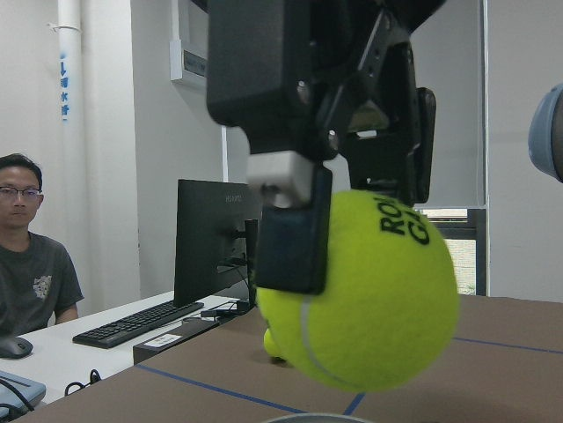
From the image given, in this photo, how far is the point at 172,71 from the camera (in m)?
2.539

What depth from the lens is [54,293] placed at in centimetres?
157.9

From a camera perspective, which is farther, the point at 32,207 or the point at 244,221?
the point at 32,207

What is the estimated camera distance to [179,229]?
0.993 meters

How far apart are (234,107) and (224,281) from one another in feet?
3.688

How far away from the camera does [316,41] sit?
0.146m

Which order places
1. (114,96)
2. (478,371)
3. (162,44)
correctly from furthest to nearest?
1. (162,44)
2. (114,96)
3. (478,371)

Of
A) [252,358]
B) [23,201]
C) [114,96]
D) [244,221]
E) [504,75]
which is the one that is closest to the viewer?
[252,358]

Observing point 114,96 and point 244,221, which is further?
point 114,96

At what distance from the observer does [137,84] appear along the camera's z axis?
229.5cm

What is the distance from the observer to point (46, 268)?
156.3cm

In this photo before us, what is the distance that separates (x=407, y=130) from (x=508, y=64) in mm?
2362

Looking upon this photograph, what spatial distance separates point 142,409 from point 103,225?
1986 mm

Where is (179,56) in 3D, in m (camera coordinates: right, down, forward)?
(-0.629, -0.966, 2.526)

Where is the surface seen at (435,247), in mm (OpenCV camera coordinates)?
(57, 13, 151)

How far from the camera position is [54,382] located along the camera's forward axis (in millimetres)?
899

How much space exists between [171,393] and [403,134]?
587mm

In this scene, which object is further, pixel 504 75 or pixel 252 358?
pixel 504 75

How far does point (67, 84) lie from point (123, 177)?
2.067ft

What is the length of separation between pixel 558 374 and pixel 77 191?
2371 mm

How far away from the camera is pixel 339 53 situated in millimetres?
147

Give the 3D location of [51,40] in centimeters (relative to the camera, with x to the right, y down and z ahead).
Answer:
(-138.0, -103.8, 244.0)

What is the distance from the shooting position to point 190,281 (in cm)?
104.3
